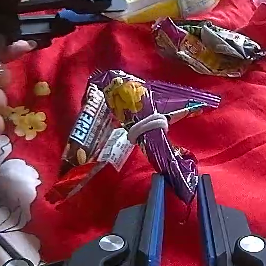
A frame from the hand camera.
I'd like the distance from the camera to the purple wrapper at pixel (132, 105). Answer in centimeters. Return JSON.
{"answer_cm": 13.1}
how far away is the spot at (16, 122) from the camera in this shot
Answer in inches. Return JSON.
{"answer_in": 9.4}
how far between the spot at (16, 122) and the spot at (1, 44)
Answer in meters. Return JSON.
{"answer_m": 0.078}
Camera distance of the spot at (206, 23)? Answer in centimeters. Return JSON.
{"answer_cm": 21.7}
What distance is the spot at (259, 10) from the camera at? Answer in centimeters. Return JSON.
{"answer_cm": 23.5}
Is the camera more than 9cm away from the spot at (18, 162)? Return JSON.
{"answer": true}
